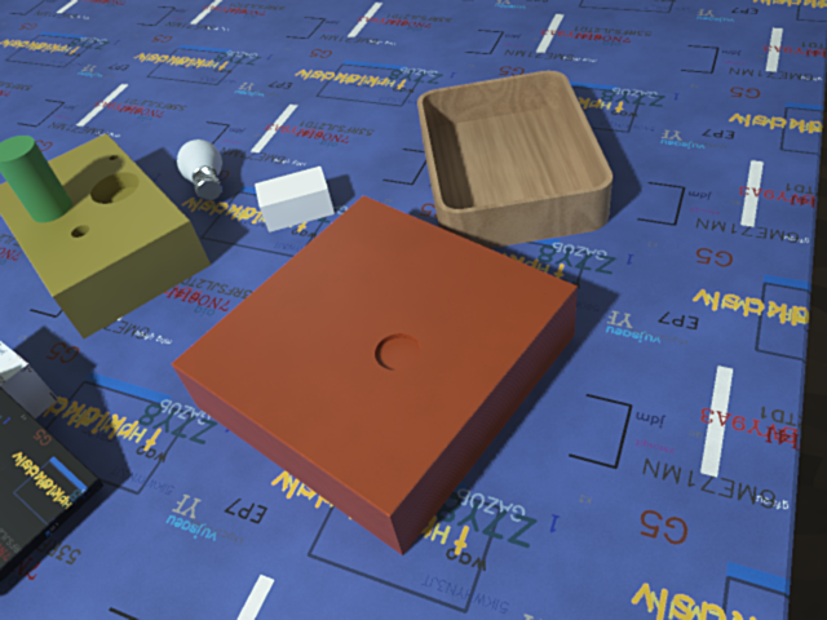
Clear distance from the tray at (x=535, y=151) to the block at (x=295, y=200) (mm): 64
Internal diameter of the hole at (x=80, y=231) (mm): 11
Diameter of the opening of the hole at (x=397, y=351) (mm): 21
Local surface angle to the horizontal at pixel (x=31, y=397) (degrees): 90
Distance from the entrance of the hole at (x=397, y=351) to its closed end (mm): 3
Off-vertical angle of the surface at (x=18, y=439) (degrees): 64
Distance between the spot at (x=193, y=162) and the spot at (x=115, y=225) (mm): 79
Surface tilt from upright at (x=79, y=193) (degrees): 90
